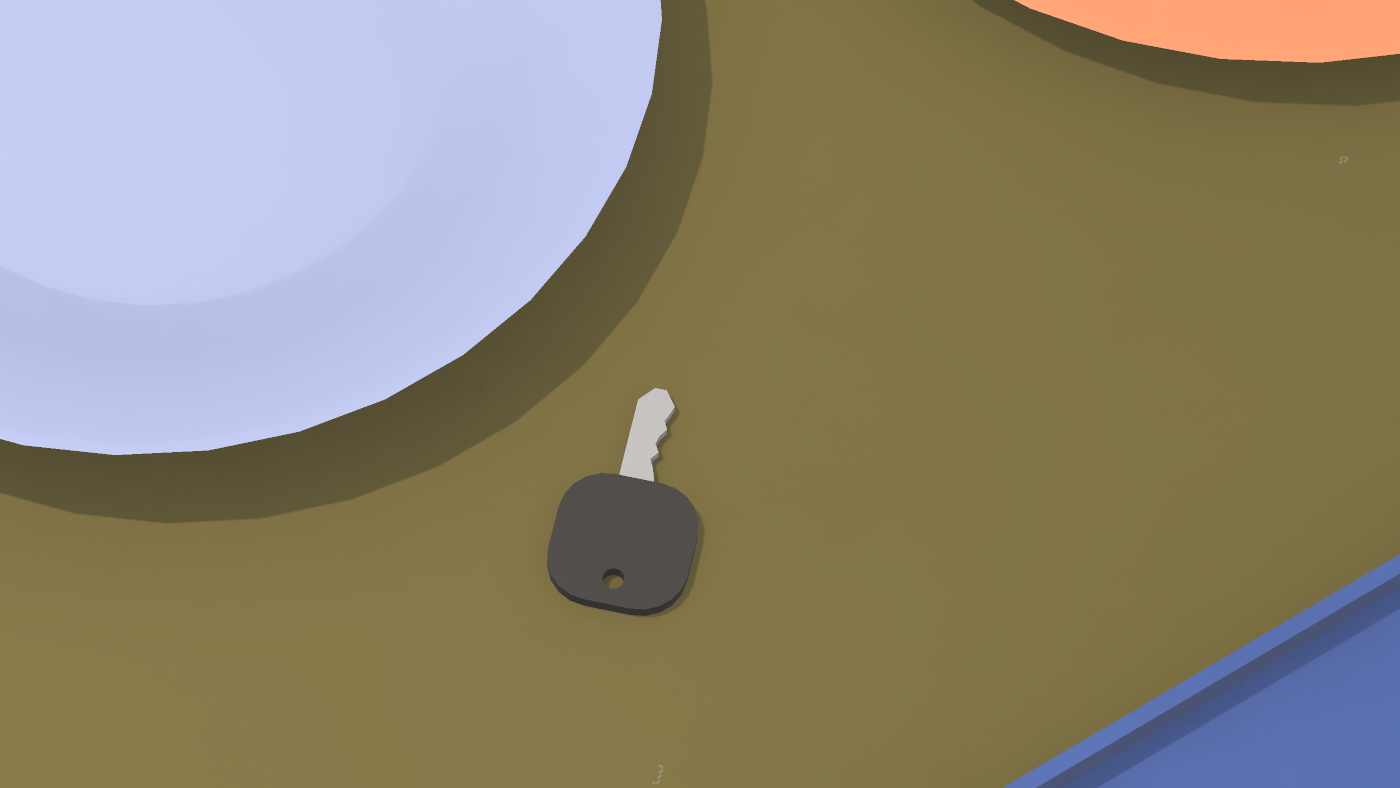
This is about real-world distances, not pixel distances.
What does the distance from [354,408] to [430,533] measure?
0.098 ft

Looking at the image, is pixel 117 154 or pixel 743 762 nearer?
pixel 743 762

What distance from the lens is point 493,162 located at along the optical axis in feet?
2.71

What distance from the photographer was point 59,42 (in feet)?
2.77

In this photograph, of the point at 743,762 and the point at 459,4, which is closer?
the point at 743,762

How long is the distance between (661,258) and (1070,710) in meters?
0.12

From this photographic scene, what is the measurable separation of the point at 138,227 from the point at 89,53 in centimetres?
4.0

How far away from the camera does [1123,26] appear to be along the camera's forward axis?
2.741 ft

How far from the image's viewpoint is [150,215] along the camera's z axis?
2.713ft

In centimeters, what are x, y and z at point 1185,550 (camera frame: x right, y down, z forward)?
(8.9, 2.9, 80.2)

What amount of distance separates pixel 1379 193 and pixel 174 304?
0.752ft

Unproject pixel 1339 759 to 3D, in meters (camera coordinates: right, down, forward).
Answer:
(0.114, 0.065, 0.780)

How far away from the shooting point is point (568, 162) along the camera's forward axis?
32.15 inches

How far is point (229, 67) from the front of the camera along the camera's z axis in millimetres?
842

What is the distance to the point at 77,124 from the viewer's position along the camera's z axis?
83.6 cm

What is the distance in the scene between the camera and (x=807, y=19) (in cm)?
85.4

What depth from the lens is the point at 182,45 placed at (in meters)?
0.84

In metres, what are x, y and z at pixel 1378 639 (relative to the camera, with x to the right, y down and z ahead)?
(0.122, 0.044, 0.791)

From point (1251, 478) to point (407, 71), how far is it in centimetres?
17.9

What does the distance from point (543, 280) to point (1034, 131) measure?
0.350 ft

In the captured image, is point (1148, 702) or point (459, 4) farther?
point (459, 4)
